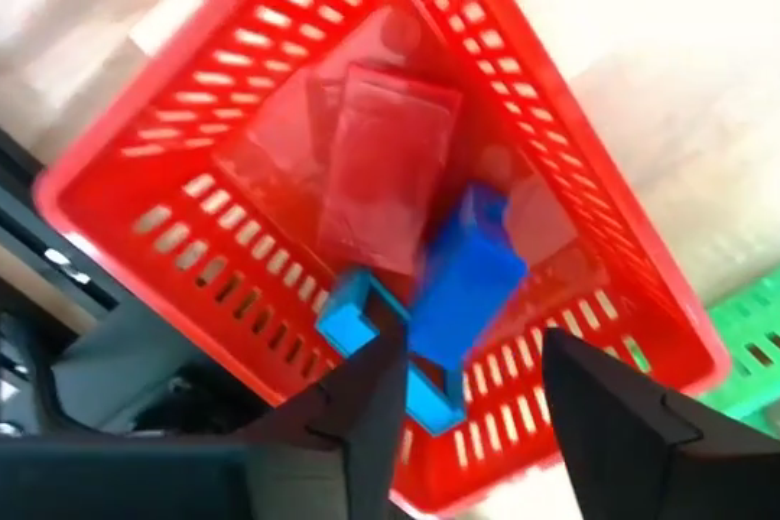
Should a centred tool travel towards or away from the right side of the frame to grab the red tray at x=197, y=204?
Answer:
Away from.
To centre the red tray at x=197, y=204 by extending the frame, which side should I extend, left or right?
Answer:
Left.
